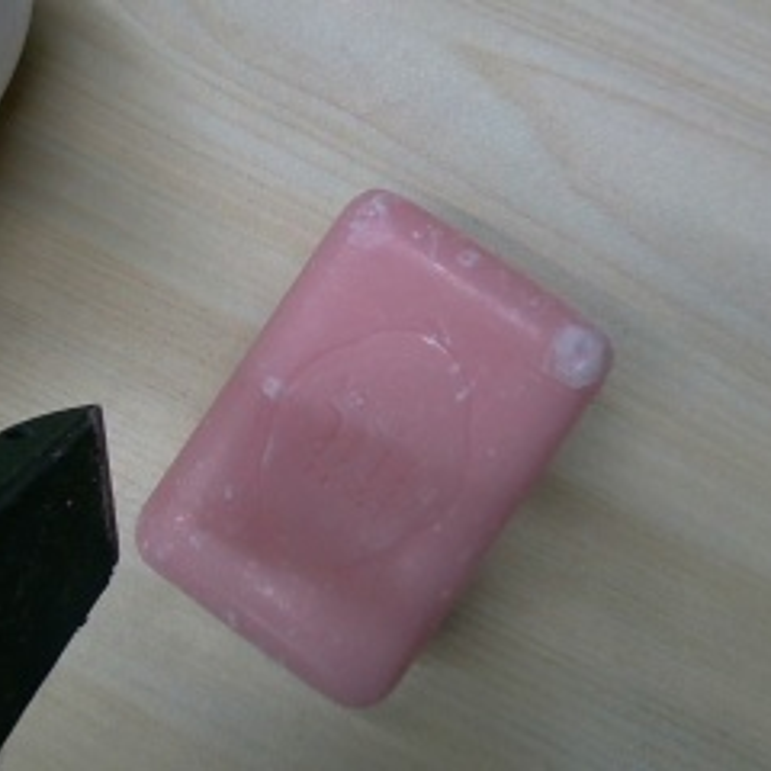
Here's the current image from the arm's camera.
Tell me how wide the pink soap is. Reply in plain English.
Maybe 52 millimetres.
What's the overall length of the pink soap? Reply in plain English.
About 76 millimetres, I think.
